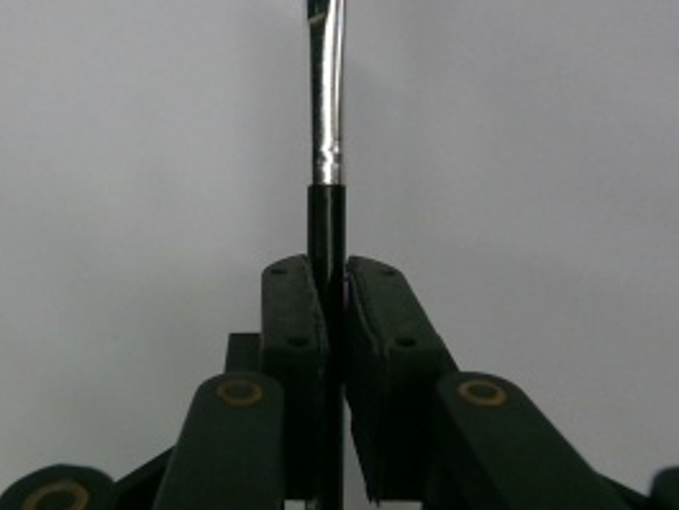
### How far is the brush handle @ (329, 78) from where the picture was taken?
8.9 cm

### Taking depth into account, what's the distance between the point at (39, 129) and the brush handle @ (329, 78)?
8.3 cm

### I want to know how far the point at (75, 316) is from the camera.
12.4 cm

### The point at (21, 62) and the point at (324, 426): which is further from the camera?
The point at (21, 62)

